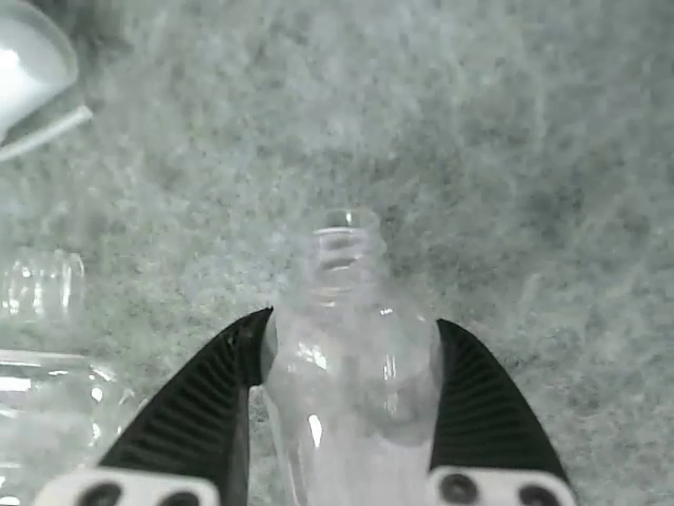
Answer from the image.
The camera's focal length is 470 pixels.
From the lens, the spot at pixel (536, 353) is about 5.3 inches away.
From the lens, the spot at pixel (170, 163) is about 4.6 inches away.
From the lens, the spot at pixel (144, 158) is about 4.6 inches away.
